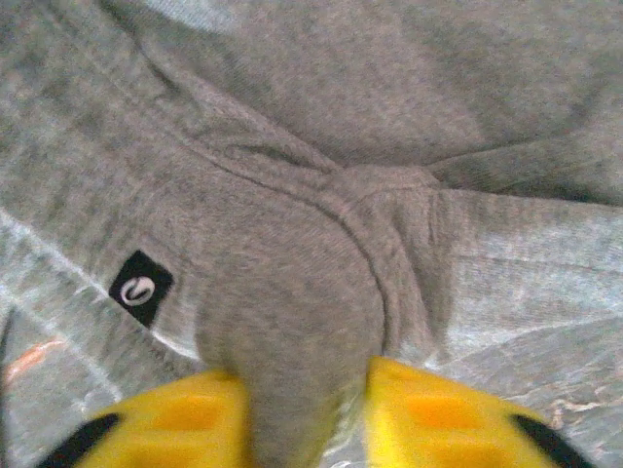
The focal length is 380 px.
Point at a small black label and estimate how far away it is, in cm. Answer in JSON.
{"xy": [143, 282], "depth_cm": 10.5}
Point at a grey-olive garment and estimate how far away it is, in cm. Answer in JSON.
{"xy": [312, 265], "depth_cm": 9.3}
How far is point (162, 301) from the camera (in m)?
0.104
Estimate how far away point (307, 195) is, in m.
0.102
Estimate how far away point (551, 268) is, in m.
0.103
